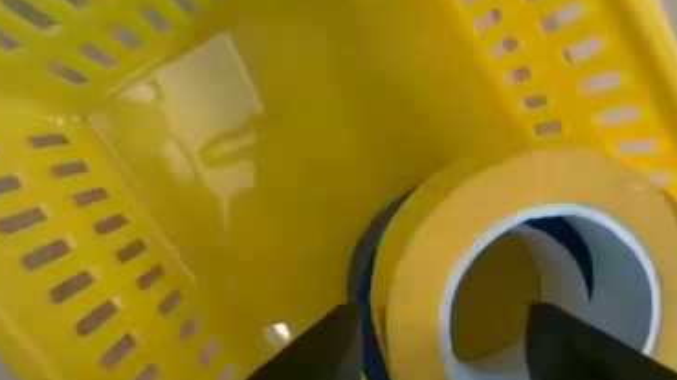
With the yellow basket @ (76, 169) as the goal, is the required motion of the yellow tape roll @ (419, 320) to the left or to the right in the image? Return JSON.
Answer:
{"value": "left"}
Compared with the yellow tape roll @ (419, 320), is the yellow basket @ (76, 169) down or up in the picture? Return JSON.
Answer:
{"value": "up"}
